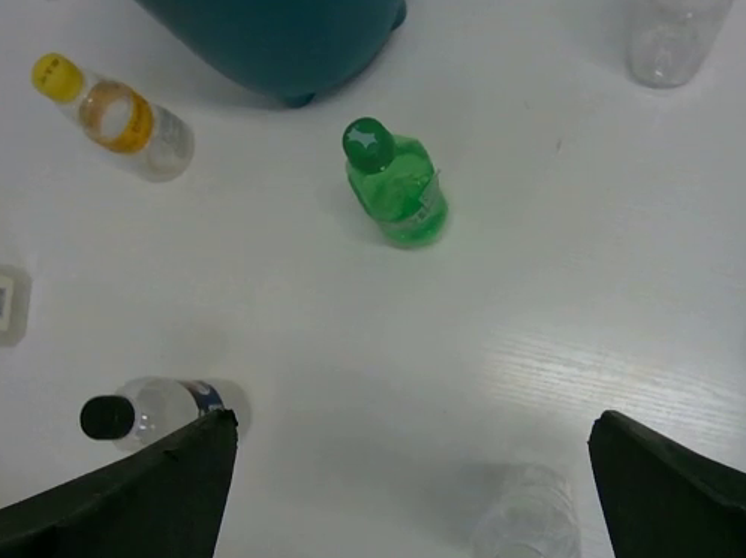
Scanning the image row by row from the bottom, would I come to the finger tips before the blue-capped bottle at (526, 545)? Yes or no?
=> No
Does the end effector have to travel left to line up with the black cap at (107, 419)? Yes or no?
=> Yes
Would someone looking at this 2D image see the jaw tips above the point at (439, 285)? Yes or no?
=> No
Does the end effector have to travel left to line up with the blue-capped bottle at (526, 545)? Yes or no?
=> No
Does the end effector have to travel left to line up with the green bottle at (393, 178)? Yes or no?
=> Yes
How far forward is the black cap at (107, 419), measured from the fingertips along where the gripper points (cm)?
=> 13.3
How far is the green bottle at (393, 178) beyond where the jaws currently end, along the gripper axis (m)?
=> 0.261
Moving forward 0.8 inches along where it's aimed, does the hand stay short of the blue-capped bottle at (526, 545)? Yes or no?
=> Yes
